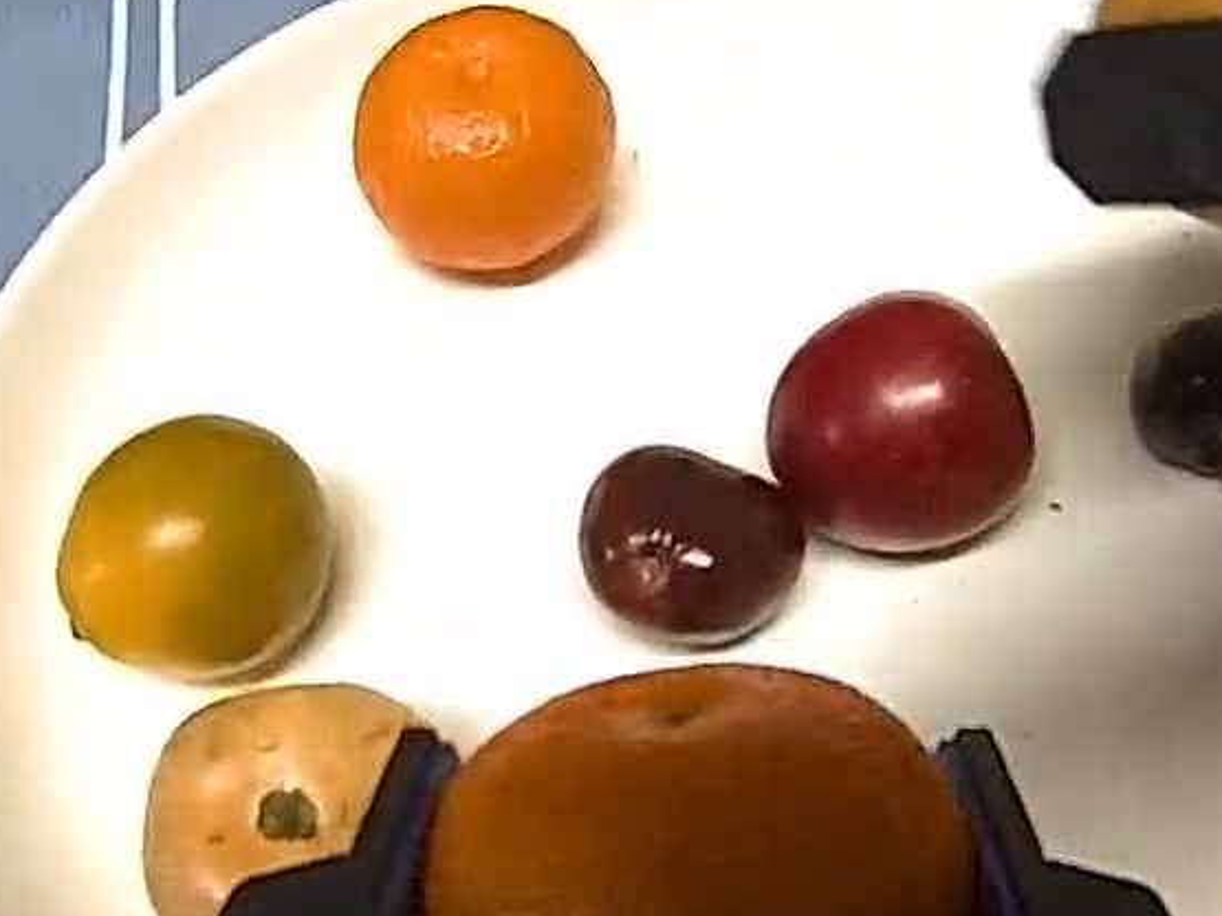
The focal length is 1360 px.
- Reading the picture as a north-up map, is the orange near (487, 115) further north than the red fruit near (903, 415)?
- yes
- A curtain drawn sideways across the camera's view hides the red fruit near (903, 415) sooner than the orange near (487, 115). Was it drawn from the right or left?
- right
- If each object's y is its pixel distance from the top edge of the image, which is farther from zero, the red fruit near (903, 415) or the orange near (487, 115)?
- the red fruit
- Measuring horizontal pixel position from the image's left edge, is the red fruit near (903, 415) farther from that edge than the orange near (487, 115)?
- yes
